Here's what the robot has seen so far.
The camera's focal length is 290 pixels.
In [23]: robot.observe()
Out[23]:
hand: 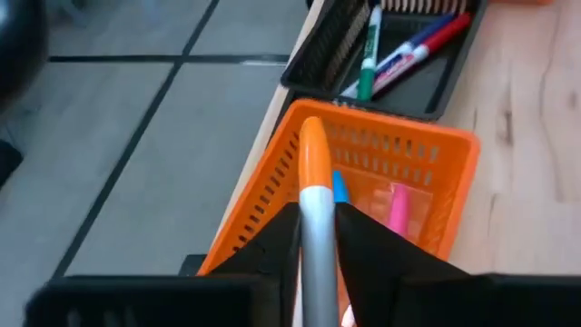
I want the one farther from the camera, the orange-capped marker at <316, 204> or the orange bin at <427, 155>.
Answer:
The orange bin
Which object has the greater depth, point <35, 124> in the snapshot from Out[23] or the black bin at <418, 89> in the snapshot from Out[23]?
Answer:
Point <35, 124> in the snapshot from Out[23]
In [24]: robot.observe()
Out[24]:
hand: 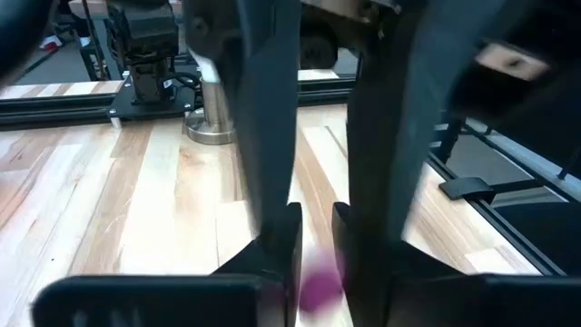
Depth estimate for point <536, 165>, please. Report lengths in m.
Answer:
~1.86 meters
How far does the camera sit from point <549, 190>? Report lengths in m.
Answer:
~1.71 meters
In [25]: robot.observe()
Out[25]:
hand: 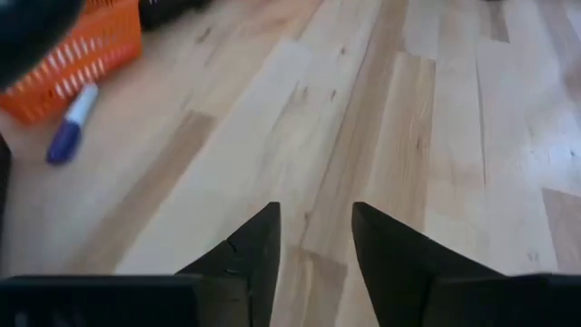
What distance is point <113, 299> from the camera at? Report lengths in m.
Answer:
~0.04 meters
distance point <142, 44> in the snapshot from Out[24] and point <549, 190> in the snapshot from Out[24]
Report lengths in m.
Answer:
~2.19 meters
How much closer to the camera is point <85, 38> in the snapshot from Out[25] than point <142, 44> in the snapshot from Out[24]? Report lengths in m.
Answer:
0.15 meters
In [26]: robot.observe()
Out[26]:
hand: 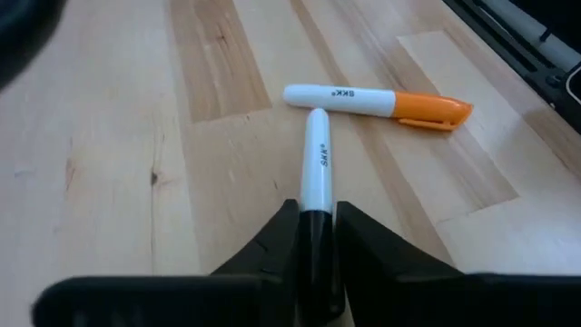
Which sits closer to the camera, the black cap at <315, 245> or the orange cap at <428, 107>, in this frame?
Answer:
The black cap
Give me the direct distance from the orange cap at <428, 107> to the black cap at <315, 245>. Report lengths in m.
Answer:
~0.08 meters
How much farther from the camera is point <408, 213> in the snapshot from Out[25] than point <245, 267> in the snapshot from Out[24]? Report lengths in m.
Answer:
0.15 meters
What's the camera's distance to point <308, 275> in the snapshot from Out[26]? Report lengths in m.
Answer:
~0.09 meters
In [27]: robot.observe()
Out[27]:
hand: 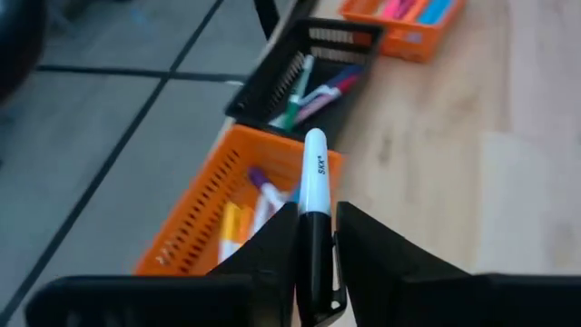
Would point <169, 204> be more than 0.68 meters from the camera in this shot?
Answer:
Yes
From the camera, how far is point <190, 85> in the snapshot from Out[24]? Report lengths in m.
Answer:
~0.49 meters
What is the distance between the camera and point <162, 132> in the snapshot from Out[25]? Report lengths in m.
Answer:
~0.24 meters
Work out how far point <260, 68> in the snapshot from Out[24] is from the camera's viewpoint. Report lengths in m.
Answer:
~0.07 meters
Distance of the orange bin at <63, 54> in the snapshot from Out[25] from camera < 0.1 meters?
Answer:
No
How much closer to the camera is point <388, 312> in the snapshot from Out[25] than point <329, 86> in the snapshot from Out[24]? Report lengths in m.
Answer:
0.47 meters
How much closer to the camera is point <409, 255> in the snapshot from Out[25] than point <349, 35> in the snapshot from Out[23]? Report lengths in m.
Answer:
0.20 meters
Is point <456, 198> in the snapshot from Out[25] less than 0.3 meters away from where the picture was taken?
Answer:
Yes
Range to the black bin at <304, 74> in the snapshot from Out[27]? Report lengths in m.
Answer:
~0.35 meters
